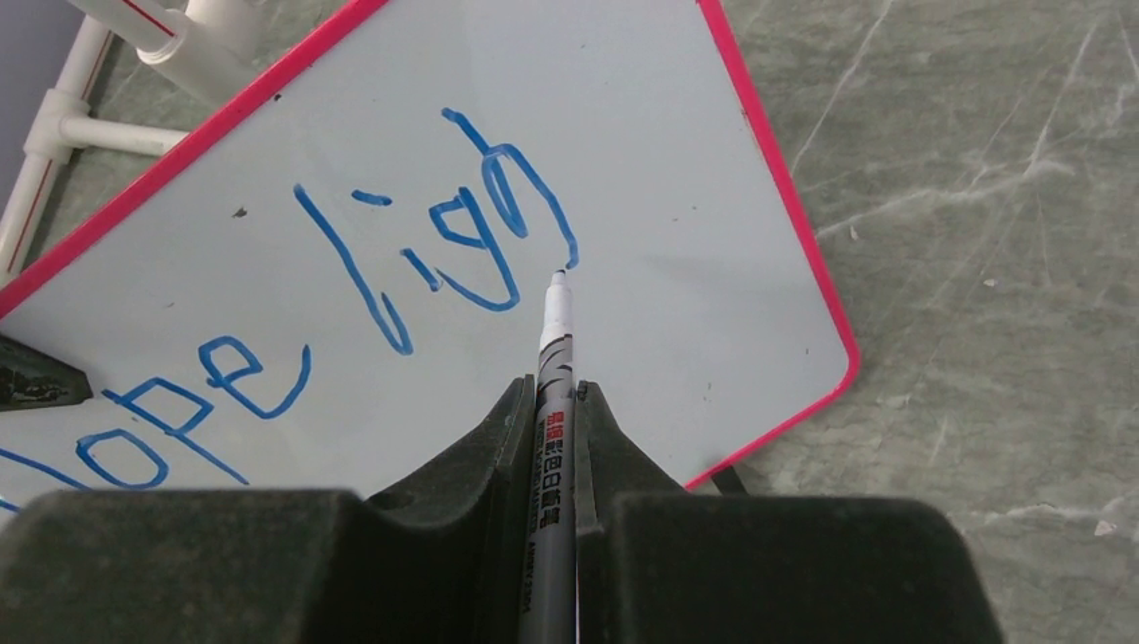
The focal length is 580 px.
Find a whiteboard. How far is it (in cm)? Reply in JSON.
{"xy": [476, 144], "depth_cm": 19.2}
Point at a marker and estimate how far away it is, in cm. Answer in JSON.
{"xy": [547, 620], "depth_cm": 8.1}
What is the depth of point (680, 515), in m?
0.03
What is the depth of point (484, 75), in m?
0.18
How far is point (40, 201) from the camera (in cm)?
56.5
